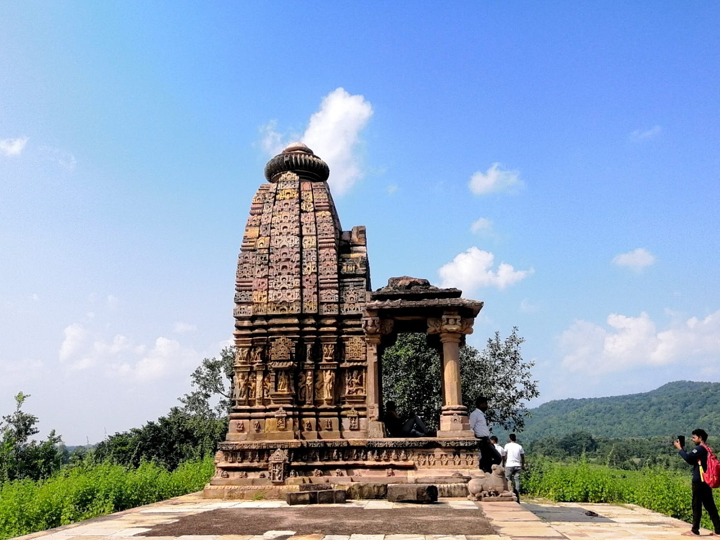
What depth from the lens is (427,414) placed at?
64.6 feet

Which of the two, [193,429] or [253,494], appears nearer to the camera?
[253,494]

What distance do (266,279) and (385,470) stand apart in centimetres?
448

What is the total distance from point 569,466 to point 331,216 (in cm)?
834

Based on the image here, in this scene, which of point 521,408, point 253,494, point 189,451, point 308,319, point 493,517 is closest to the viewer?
point 493,517

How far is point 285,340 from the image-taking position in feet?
37.9

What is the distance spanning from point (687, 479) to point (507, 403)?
6.79m

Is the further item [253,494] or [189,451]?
[189,451]

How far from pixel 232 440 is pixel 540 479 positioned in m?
7.64

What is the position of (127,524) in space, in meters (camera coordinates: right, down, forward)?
(-2.46, 2.70, 6.34)

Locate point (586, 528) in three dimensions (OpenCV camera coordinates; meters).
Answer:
(2.97, 3.40, 7.92)

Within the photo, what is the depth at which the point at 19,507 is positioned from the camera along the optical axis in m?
8.11

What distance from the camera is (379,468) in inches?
394

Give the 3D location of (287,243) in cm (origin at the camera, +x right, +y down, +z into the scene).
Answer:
(-150, -55, 1245)

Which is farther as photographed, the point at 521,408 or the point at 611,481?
the point at 521,408

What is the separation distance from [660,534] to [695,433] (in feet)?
4.28

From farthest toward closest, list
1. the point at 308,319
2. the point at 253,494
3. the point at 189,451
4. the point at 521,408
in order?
the point at 189,451 > the point at 521,408 > the point at 308,319 > the point at 253,494

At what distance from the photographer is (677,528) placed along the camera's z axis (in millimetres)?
8013

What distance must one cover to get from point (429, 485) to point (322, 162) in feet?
28.2

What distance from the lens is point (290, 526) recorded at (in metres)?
5.81

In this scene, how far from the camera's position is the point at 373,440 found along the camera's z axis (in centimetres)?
1007

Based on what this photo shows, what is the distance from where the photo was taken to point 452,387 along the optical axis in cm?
1022

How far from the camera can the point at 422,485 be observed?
25.4ft
